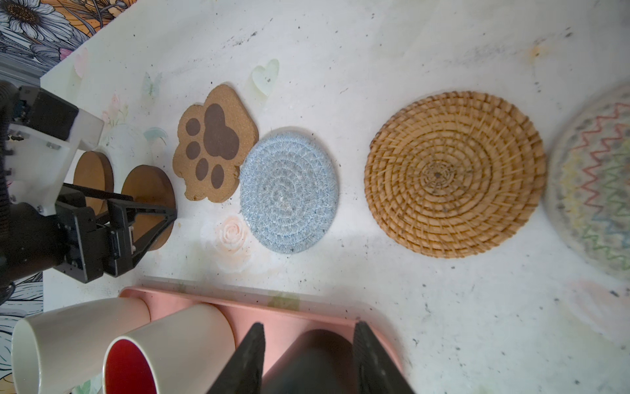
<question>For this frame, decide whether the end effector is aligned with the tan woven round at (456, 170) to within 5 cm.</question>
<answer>Nope.</answer>
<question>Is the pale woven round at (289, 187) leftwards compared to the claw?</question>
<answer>Yep.</answer>
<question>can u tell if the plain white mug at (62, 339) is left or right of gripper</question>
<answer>Left.</answer>
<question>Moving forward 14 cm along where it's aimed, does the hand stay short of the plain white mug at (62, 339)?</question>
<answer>Nope.</answer>
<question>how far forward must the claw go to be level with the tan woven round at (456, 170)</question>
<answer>0.083 m.</answer>
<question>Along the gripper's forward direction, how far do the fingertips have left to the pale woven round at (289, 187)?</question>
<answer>0.129 m.</answer>
